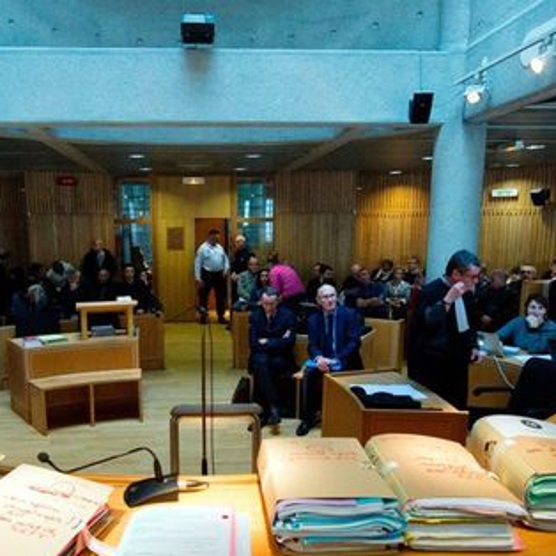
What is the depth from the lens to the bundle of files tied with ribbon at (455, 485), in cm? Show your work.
Opposite edges: (367, 441), (520, 547)
Real size parallel to the image plane: about 45.7 cm
Size in pixels = sqrt((520 - 367)^2 + (547 - 441)^2) = 186 px
Focal length: about 610 px
Depth = focal length * real size / size in pixels = 610 * 45.7 / 186 = 149.9 cm
